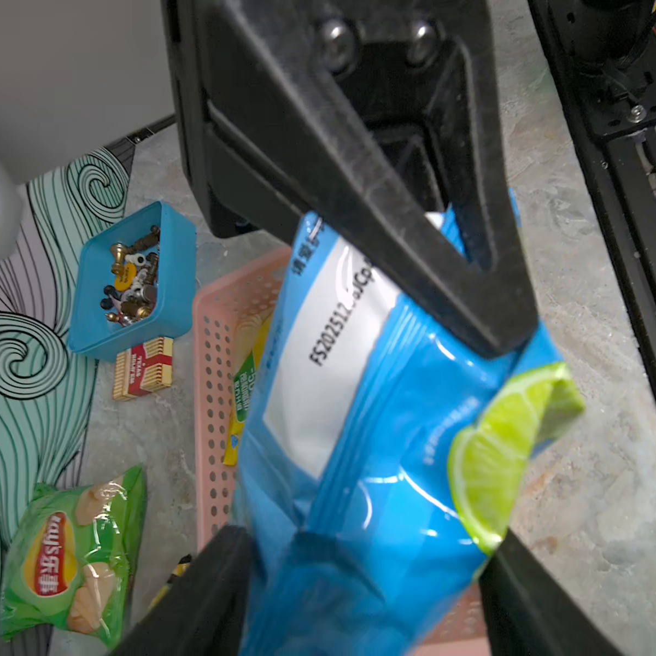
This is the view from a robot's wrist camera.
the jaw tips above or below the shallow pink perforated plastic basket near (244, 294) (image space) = below
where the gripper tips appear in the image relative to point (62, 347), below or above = below
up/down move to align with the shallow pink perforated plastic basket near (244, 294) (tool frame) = 7 cm down
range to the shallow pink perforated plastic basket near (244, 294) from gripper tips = 37 cm
